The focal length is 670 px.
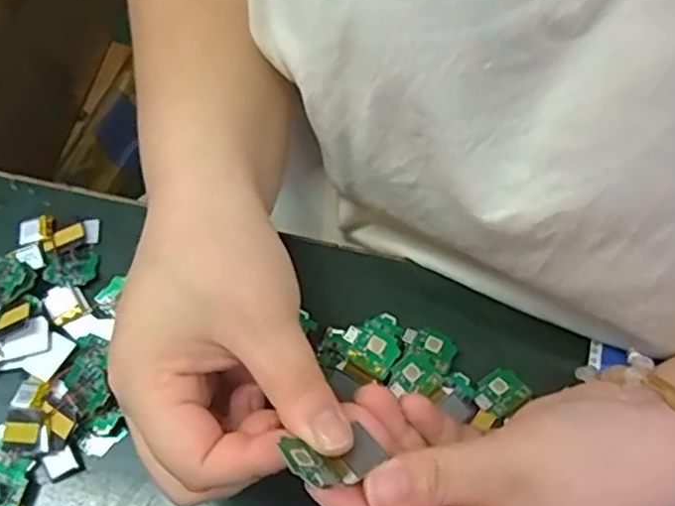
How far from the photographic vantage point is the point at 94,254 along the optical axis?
348mm

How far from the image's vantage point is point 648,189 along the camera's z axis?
0.209 metres

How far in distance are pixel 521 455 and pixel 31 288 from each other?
24.6 cm

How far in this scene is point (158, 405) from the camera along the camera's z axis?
0.222 metres

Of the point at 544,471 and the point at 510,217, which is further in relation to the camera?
the point at 510,217

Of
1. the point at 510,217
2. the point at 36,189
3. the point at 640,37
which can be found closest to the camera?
the point at 640,37

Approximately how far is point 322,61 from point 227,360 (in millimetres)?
120

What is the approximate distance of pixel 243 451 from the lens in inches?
8.72

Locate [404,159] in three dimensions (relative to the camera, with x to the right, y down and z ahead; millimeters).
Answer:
(27, -36, 268)

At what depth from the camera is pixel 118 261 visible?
346 millimetres

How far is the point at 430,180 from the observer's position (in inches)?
10.40

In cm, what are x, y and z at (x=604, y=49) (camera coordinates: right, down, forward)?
(8.4, -6.4, 21.4)

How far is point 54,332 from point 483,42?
232 mm

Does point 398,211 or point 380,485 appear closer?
point 380,485

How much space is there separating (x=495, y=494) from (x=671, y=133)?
0.126 meters

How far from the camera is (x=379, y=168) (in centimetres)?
28.5

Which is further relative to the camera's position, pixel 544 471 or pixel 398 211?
pixel 398 211

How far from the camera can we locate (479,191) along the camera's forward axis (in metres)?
0.246

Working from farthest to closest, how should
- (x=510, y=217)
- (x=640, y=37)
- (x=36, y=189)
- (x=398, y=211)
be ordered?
(x=36, y=189)
(x=398, y=211)
(x=510, y=217)
(x=640, y=37)

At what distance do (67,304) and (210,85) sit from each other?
13.2 centimetres

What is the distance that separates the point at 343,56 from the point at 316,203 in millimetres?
152

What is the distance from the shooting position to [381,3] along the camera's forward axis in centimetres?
23.0

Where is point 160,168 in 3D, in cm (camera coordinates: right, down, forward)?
(-7.1, -3.3, 27.7)
